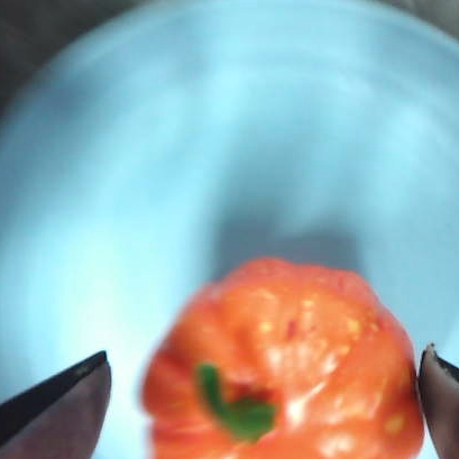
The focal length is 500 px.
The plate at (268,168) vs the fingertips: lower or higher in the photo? Higher
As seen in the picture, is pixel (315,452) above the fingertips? No
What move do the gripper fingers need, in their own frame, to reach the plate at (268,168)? Right: 0.0 in, up: 1.6 in, forward: 2.3 in
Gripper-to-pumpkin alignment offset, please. Right: 0.2 in, down: 0.1 in
